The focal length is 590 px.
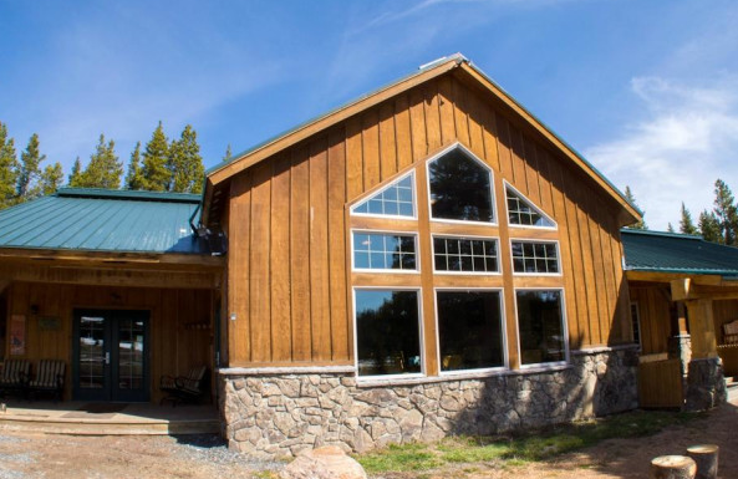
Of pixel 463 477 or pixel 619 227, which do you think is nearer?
pixel 463 477

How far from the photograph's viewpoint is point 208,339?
41.7 ft

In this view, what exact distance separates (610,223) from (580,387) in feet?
12.0

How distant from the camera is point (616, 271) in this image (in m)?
12.4

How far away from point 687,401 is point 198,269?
9.55 m

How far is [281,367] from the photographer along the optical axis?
29.1 feet

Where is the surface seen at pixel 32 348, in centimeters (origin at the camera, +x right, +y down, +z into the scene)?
(-681, 222, 1213)

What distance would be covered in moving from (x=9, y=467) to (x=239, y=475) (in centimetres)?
268

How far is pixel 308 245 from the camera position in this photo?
9436mm

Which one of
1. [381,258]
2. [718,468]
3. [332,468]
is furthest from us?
[381,258]

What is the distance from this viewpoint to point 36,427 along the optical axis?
9.38m

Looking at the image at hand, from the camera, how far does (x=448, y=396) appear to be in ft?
32.4

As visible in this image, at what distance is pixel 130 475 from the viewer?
23.6 ft

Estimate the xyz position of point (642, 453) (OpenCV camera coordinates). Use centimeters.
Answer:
(410, 320, 862)

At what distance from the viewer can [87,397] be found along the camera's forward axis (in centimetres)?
1212

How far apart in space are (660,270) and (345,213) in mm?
7327

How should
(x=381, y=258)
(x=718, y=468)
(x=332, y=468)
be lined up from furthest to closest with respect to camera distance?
1. (x=381, y=258)
2. (x=718, y=468)
3. (x=332, y=468)

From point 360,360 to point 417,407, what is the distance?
1260mm

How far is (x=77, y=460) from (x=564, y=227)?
9.31 metres

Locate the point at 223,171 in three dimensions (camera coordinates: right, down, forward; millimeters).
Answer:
(-2182, -1028, 8909)

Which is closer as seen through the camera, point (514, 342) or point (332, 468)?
point (332, 468)

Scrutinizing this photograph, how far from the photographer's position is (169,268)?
34.2ft

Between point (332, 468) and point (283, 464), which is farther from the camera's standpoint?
point (283, 464)
